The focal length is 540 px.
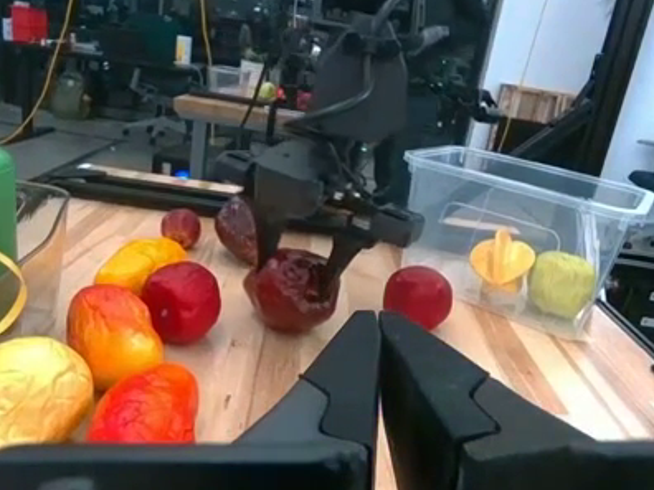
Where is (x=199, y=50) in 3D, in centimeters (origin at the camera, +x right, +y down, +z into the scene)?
(-102.9, -156.9, 430.0)

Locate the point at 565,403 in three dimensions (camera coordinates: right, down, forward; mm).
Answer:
(201, 133, 447)

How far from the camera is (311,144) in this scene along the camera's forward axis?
417 millimetres

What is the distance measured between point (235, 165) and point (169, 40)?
4.322m

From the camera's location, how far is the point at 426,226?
0.607 m

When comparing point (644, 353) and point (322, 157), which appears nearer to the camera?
point (322, 157)

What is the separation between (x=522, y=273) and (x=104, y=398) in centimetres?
42.7

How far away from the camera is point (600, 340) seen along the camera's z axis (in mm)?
573

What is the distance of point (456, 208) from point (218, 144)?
6.921ft

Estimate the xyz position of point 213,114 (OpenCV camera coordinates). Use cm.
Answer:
(-42.7, -49.4, 202.8)

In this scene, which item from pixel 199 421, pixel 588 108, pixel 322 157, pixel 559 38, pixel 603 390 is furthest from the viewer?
pixel 559 38

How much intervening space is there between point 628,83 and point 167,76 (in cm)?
424.8

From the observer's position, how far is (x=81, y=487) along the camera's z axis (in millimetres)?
35

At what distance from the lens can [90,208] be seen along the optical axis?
72.6cm

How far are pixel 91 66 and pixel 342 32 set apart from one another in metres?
4.881

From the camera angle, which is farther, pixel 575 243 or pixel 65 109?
pixel 65 109

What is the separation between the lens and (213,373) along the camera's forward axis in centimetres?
41.4

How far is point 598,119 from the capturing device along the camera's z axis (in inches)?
27.51

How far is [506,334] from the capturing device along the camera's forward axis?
551 millimetres

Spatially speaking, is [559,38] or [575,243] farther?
[559,38]

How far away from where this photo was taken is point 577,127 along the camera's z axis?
2.353 ft

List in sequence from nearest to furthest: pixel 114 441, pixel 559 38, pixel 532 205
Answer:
pixel 114 441, pixel 532 205, pixel 559 38

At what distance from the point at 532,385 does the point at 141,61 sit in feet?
14.648
